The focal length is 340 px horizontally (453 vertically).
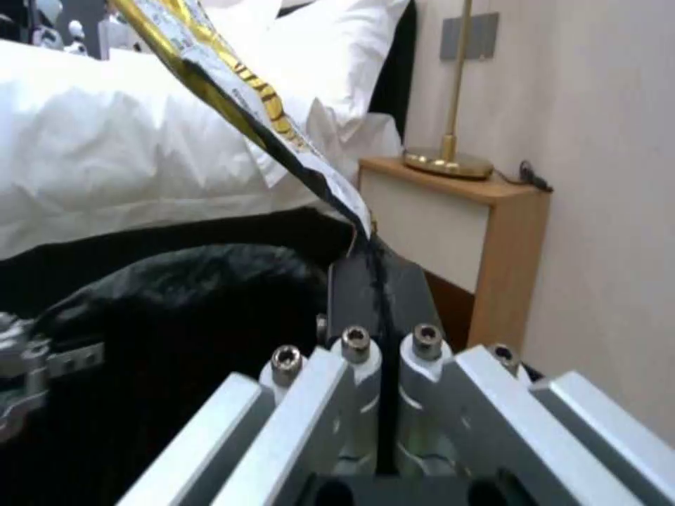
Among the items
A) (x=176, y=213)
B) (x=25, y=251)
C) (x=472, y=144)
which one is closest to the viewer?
(x=25, y=251)

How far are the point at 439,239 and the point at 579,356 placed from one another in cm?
46.4

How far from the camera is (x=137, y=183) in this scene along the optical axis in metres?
0.67

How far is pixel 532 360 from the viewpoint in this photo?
97.8 cm

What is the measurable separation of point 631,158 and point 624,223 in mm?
113

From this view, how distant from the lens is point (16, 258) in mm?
573

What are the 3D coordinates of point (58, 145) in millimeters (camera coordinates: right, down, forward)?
(-485, -140, 591)

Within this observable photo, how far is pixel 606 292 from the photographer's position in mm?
835

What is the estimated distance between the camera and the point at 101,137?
2.064ft

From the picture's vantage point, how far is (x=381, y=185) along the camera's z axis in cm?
90.5

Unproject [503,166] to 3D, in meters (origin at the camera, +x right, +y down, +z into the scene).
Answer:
(0.488, -0.192, 1.014)

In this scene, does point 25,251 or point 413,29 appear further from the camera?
point 413,29

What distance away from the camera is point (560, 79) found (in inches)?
34.76

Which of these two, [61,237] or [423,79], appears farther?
[423,79]

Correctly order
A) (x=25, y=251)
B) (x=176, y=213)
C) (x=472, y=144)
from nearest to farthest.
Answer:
1. (x=25, y=251)
2. (x=176, y=213)
3. (x=472, y=144)

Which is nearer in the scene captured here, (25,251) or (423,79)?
(25,251)

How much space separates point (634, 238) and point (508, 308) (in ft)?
0.97

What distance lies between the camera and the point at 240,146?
0.79m

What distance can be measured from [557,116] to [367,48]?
1.908 ft

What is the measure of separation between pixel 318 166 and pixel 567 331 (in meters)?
1.00

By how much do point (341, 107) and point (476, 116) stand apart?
423 millimetres

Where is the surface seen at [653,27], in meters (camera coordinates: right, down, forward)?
(0.679, -0.364, 0.741)

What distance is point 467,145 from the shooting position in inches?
43.27
